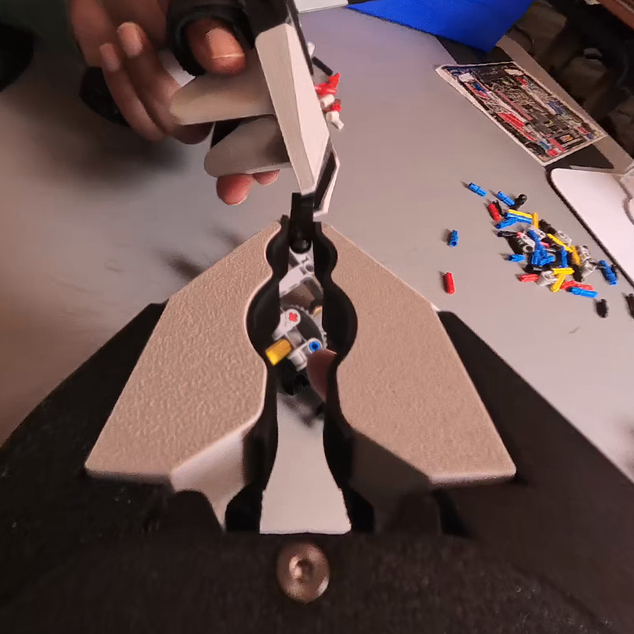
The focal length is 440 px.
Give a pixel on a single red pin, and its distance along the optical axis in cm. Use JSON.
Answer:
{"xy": [448, 280], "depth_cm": 28.2}

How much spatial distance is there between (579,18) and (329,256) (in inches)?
85.67

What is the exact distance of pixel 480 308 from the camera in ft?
0.936

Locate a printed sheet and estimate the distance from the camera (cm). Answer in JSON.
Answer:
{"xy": [518, 109], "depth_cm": 48.9}

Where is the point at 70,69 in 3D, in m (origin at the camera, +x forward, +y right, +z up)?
(0.261, -0.160, 0.162)

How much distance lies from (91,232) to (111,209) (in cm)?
1.8

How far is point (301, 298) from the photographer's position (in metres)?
0.219

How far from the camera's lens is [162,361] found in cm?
8.2

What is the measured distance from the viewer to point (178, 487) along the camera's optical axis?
0.066 m

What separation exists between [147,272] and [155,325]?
13.2cm

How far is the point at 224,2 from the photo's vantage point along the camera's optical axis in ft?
0.515

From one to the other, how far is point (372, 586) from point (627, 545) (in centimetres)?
3.4

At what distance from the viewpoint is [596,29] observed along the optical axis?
1.559 meters

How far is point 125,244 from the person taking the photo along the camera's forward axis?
0.213 metres

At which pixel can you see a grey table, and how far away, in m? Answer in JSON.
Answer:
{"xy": [405, 172], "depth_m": 0.337}

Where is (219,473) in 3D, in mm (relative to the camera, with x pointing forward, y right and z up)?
(71, -15, -23)

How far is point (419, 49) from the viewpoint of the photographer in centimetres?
48.6
